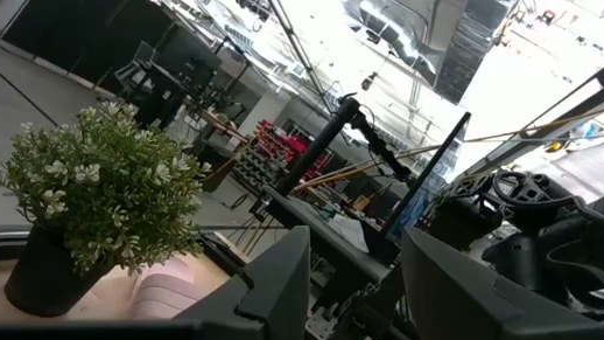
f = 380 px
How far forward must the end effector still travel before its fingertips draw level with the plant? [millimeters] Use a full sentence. To be level with the plant, the gripper must still advance 219 millimetres.
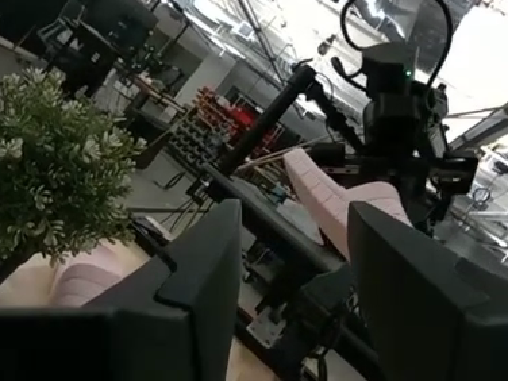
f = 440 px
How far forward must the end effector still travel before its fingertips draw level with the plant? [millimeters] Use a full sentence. To be level with the plant, the gripper must still advance 226 millimetres.
